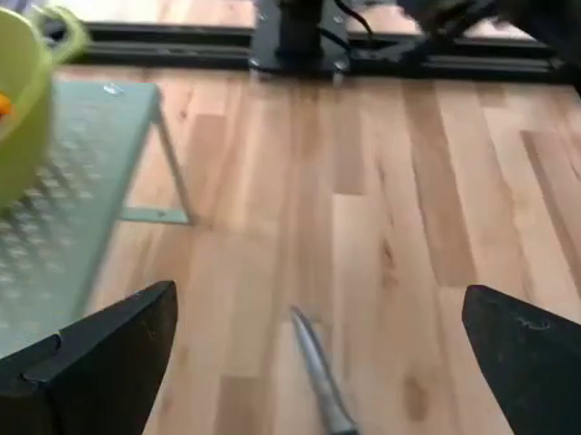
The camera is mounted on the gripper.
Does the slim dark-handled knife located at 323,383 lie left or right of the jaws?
Right.
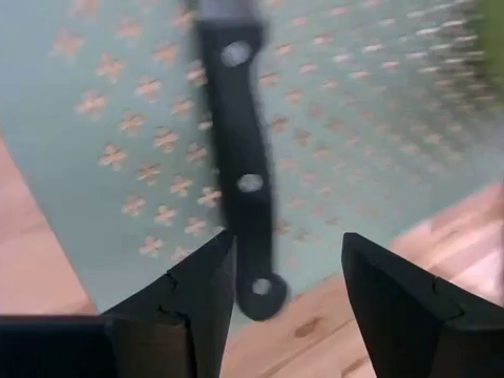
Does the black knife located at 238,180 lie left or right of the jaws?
Left.
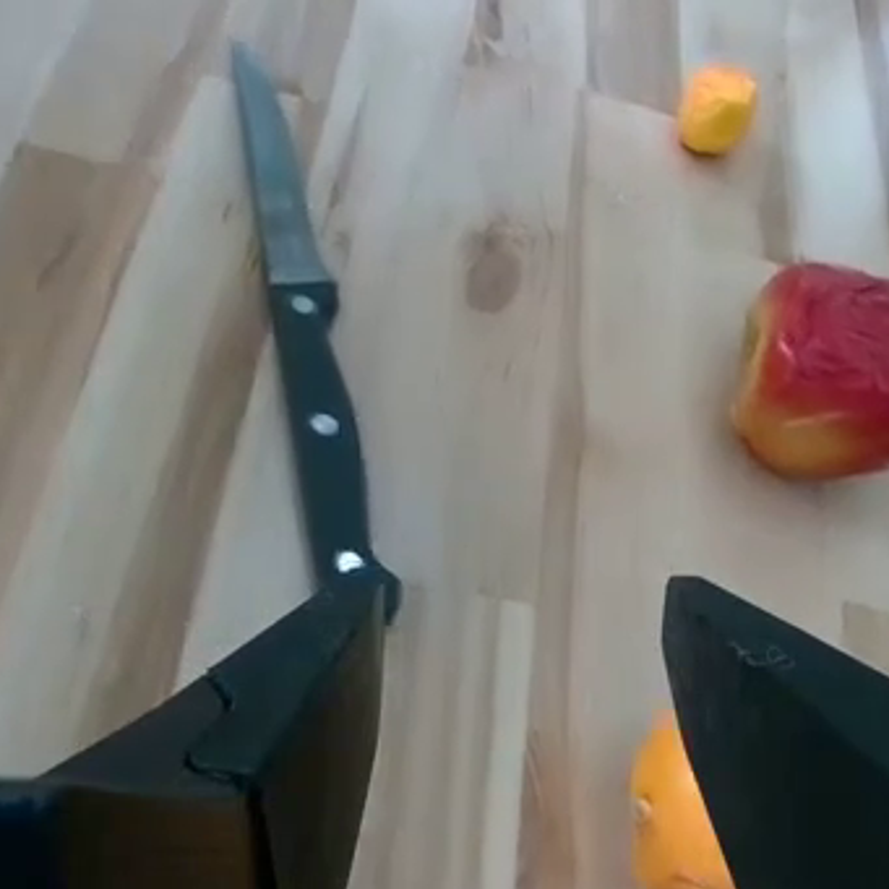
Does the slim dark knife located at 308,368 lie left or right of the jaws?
Left.
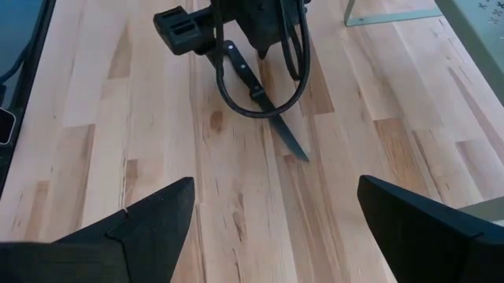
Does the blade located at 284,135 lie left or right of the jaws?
Right.
